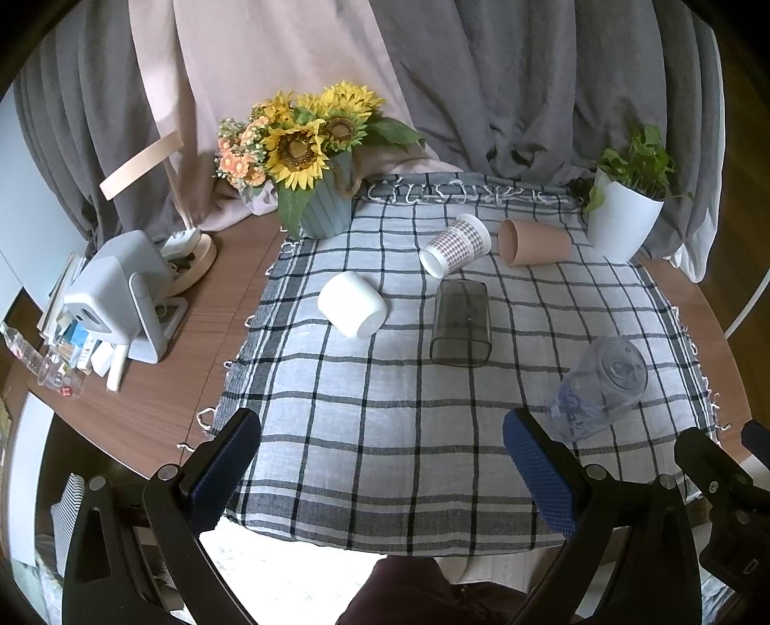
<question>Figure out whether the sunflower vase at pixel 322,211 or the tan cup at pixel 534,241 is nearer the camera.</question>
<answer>tan cup</answer>
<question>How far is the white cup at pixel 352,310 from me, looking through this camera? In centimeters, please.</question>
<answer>33.5</answer>
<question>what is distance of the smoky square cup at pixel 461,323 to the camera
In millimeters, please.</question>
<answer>367</answer>
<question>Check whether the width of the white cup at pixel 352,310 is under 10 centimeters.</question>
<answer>yes</answer>
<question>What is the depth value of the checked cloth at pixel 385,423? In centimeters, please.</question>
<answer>30.2</answer>
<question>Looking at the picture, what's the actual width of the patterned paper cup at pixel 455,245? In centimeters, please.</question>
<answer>5.9</answer>
